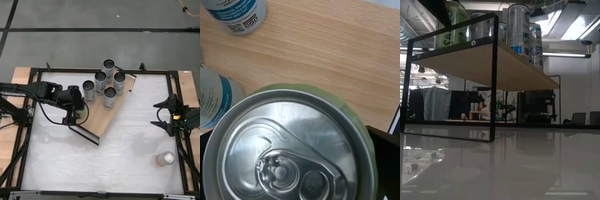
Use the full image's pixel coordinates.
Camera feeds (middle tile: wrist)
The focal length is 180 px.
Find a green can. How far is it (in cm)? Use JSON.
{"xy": [288, 150], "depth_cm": 6.8}
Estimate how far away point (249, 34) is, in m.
0.208
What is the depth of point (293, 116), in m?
0.071
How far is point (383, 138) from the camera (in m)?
0.086
